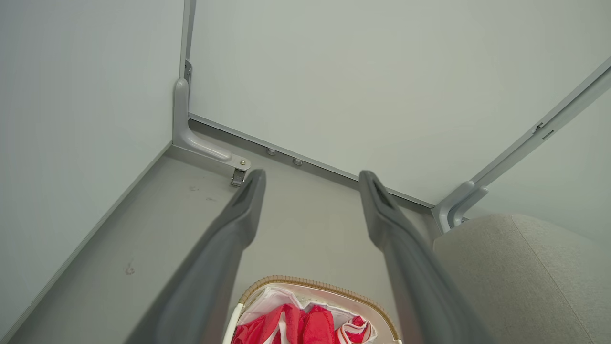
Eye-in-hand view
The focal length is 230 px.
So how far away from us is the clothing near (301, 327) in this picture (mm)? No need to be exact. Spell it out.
three hundred eighty-six millimetres
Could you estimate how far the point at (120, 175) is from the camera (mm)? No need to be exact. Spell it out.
four hundred fourteen millimetres
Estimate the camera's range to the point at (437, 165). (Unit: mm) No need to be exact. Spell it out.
seven hundred fifty-four millimetres
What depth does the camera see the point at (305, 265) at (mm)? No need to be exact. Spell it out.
five hundred ninety-two millimetres
